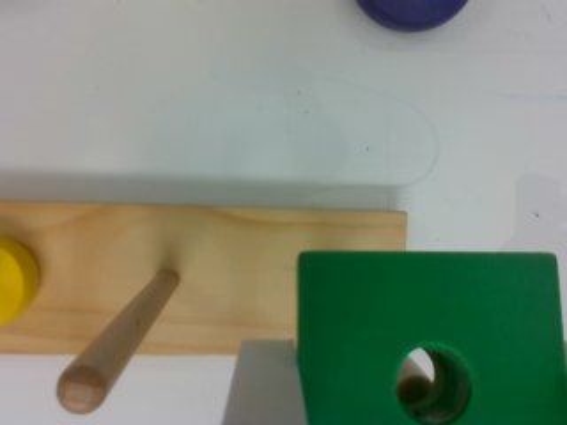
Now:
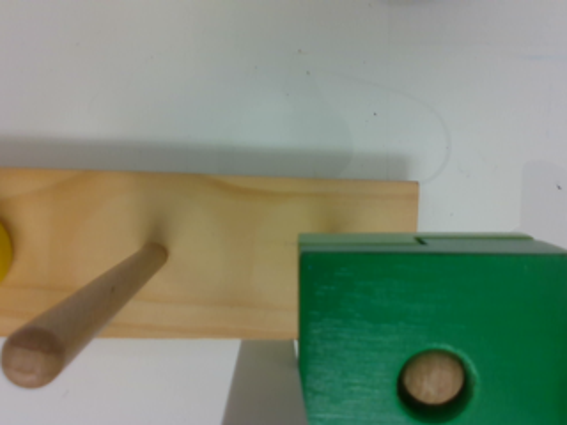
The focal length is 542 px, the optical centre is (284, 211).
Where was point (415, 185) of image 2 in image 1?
[404, 214]
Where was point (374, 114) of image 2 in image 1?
[367, 149]
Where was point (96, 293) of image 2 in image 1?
[125, 327]
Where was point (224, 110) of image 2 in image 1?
[230, 146]
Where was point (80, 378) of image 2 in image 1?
hidden
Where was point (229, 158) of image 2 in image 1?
[234, 190]
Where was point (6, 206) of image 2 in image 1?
[33, 236]
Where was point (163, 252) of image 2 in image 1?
[176, 277]
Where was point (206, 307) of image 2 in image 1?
[214, 327]
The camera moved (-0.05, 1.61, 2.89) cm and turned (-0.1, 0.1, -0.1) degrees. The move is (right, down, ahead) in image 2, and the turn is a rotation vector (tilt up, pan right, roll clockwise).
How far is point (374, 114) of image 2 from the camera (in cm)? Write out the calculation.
In image 1: (367, 149)
Lens distortion: small
With the camera's turn undone = (367, 149) rotated by (0.1, -0.1, 0.1) degrees = (366, 148)
Parallax in y = 148 − 114 = 34 px
Pixels from centre = 148 − 211 = -63 px
Depth = (focal length × move down − pixels from centre × move ahead) / parallax = (542 × 1.61 − (-63) × 2.89) / 34 = (872.62 − (-182.07)) / 34 = 1054.69 / 34 = 31.0 cm
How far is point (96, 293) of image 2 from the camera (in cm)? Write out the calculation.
In image 1: (125, 327)
Lens distortion: small
With the camera's turn undone = (125, 327) rotated by (0.1, -0.1, 0.1) degrees = (124, 326)
Parallax in y = 326 − 293 = 33 px
Pixels from centre = 326 − 211 = 115 px
Depth = (focal length × move down − pixels from centre × move ahead) / parallax = (542 × 1.61 − 115 × 2.89) / 33 = (872.62 − 332.35) / 33 = 540.27 / 33 = 16.4 cm
